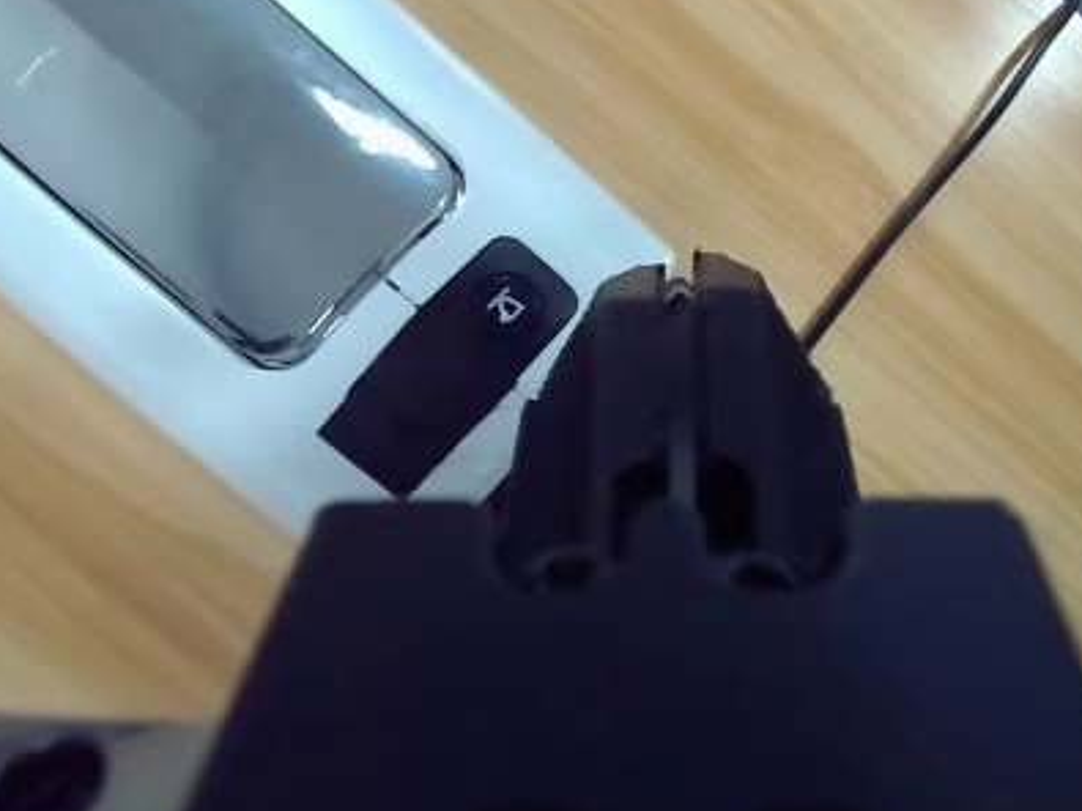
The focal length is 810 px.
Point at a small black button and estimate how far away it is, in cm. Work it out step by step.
Pixel: (467, 346)
Opposite edges: (359, 467), (541, 262)
Span in the image = √((541 − 359)² + (467 − 262)²) = 274 px
Actual span ≈ 4.9 cm
Distance from the camera = focal length × actual span ÷ span in the image = 810 × 4.9 ÷ 274 = 14.5 cm
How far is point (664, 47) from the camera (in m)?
0.391
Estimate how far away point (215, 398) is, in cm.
14.4
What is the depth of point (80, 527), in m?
0.317
